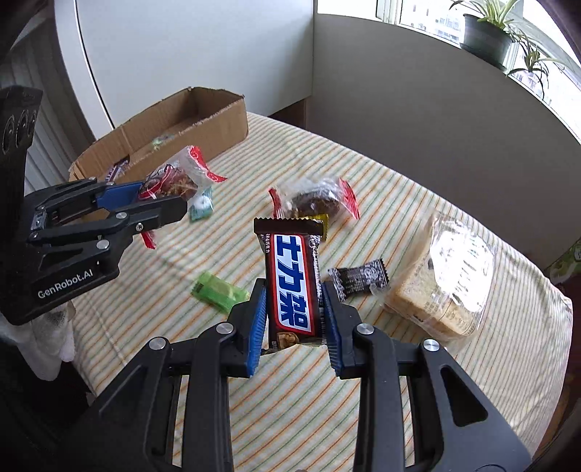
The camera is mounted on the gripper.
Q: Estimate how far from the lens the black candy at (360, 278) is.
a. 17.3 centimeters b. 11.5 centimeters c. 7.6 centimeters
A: a
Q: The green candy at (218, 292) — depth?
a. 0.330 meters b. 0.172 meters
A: b
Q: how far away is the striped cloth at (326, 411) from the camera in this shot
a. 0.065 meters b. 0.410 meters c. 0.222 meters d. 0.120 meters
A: d
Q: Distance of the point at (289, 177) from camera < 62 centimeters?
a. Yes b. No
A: a
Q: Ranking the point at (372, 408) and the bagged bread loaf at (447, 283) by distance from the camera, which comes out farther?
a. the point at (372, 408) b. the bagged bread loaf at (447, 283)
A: b
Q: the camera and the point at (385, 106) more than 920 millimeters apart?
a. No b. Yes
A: a
